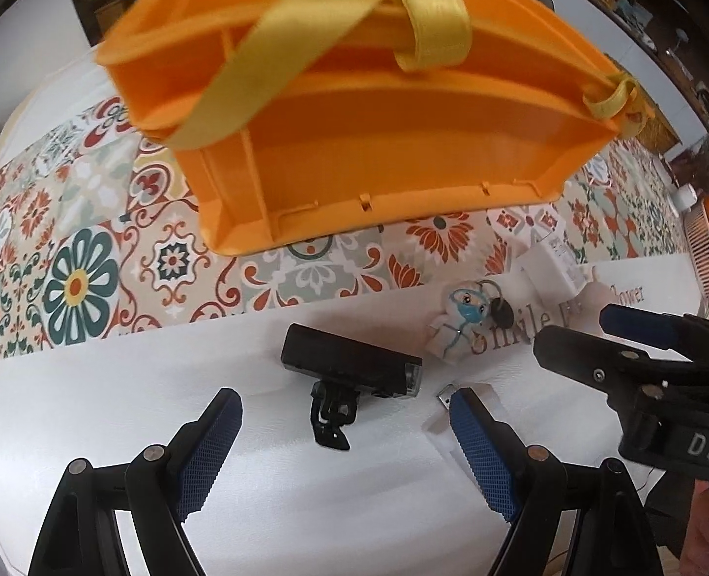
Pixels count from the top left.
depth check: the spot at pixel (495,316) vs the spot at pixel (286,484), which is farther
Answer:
The spot at pixel (495,316).
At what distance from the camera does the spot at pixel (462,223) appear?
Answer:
~20.9 centimetres.
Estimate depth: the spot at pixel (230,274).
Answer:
~17.5 centimetres.
